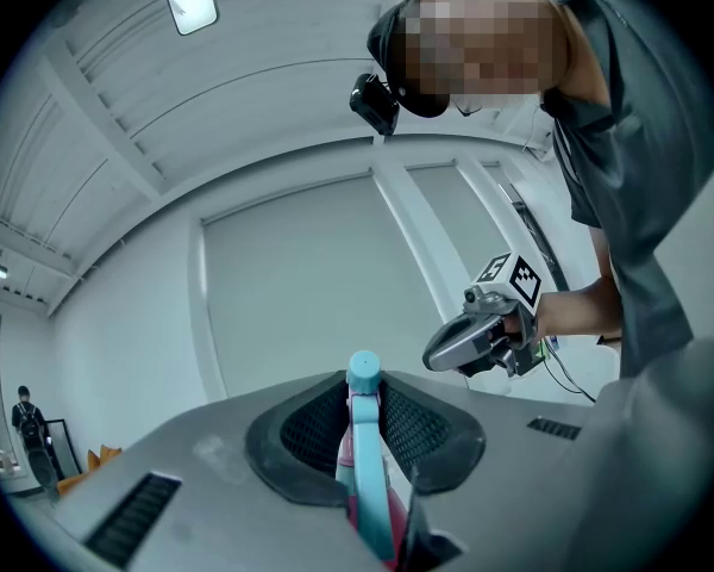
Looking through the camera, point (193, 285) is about 0.955 m away.
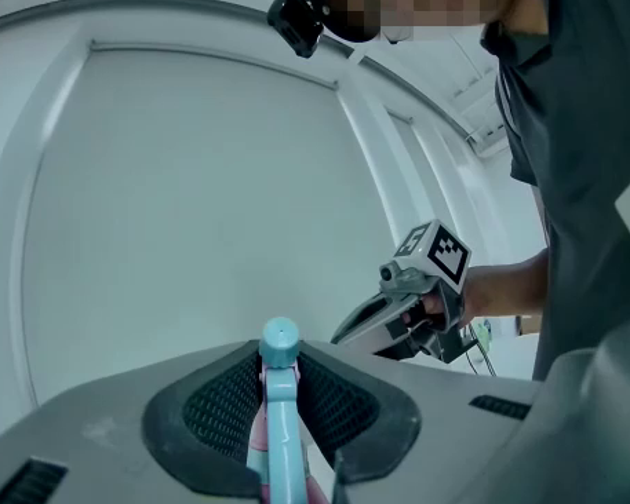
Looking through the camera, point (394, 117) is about 1.698 m away.
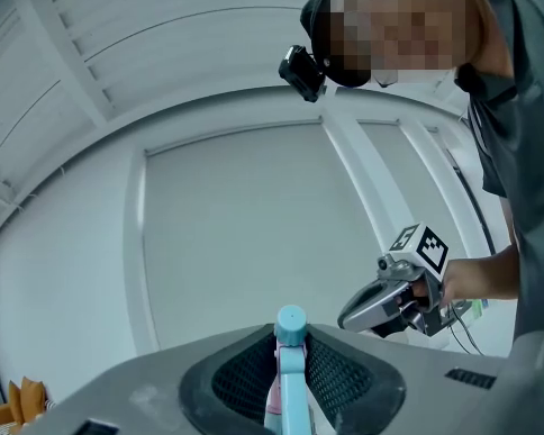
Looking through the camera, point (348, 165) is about 1.222 m away.
